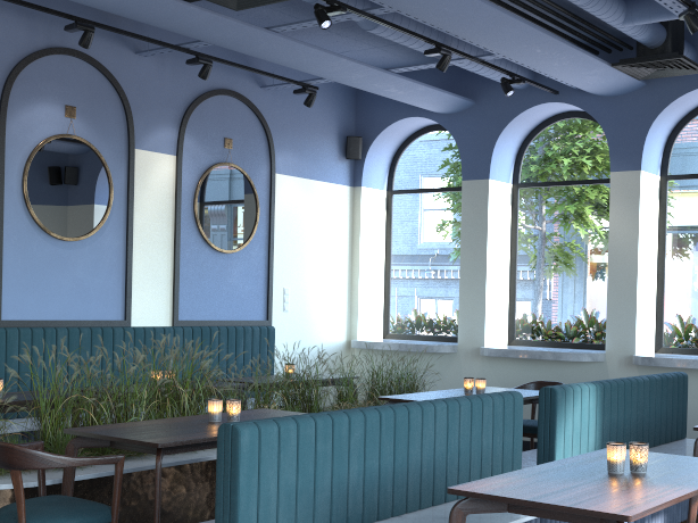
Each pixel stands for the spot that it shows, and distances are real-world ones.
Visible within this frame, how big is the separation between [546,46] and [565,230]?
9.12ft

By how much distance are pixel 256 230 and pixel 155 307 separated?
4.86 ft

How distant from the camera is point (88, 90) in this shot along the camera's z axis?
331 inches

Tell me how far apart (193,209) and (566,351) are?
3680 millimetres

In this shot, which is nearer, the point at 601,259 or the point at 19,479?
the point at 19,479

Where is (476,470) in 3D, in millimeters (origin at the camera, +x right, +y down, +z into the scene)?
(647, 1055, 5034)

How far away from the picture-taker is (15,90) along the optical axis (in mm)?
7888

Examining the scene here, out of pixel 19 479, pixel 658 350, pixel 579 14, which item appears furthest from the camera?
pixel 658 350

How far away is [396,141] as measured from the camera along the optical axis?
11307mm

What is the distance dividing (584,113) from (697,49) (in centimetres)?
142

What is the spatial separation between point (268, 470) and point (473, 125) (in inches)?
275

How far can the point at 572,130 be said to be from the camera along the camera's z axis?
1014 cm

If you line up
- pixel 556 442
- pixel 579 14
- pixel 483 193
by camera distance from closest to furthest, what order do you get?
pixel 556 442 → pixel 579 14 → pixel 483 193

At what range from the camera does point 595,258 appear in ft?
32.5

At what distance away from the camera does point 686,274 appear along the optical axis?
934 cm

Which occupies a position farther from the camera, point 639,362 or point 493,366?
point 493,366

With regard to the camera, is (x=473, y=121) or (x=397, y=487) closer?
(x=397, y=487)

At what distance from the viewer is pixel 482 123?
10.2 metres

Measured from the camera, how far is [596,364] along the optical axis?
9.32 meters

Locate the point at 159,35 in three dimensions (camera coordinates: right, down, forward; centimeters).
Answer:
(-166, -197, 902)

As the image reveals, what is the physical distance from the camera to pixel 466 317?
33.5 ft

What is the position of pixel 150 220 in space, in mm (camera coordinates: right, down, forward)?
(-1732, -359, 8920)

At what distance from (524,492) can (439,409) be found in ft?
4.16
